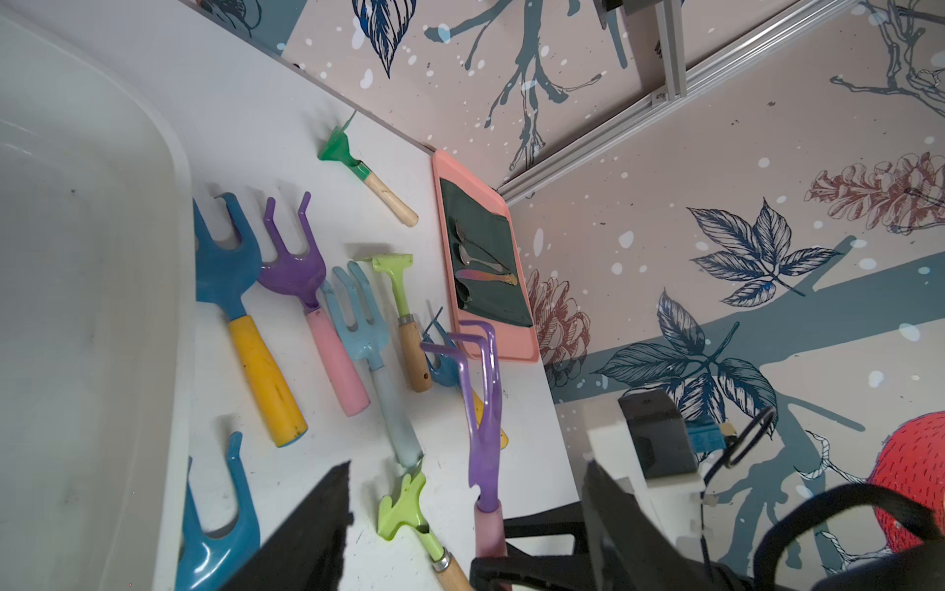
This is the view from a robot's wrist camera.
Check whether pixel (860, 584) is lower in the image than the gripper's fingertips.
yes
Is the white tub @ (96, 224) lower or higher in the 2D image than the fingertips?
higher
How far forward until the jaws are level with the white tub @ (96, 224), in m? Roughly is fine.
0.16 m
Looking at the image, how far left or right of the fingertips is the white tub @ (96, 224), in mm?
left by 250 mm
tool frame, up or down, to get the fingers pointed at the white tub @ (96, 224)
up
